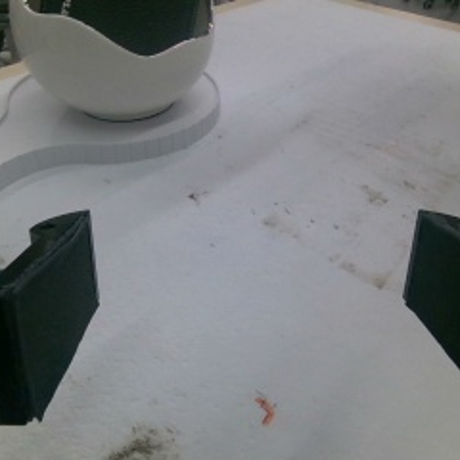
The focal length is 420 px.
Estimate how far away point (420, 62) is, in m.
0.468
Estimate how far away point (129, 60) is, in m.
0.248
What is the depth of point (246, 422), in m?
0.161
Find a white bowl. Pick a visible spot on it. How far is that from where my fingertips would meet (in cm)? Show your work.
Where the fingertips would meet: at (250, 257), depth: about 11.4 cm
White bowl: at (123, 85), depth: about 26.2 cm
Forward = object depth - fingertip depth = 26.2 - 11.4 = 14.8 cm
Right of the fingertips: about -6.7 cm
Down from the fingertips: about -9.9 cm
Straight-line distance = sqrt(forward^2 + right^2 + down^2) = sqrt(14.8^2 + (-6.7)^2 + (-9.9)^2) = 19.0 cm
